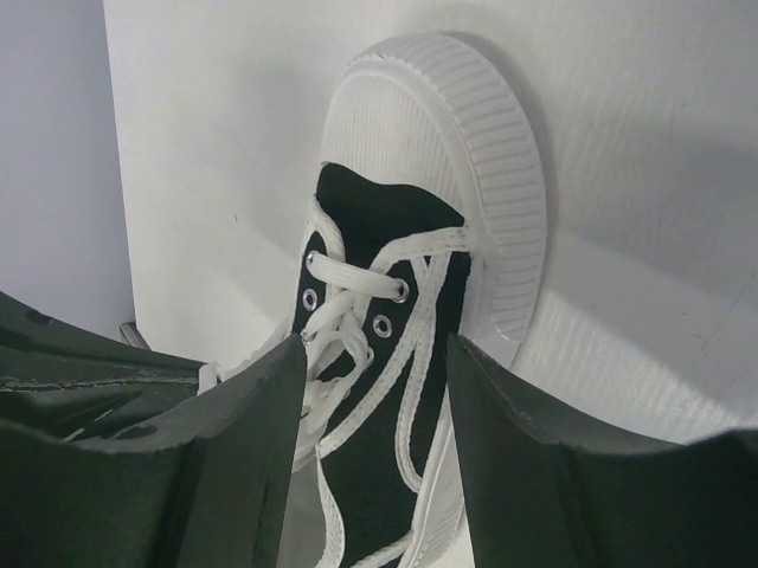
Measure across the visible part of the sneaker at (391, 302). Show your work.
True size: about 9.0 cm
Edges: (299, 286), (526, 327)
Size in pixels = sqrt((526 - 299)^2 + (327 - 286)^2) = 231 px
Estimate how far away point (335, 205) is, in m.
0.181
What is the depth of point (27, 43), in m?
0.498
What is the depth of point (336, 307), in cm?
17.6
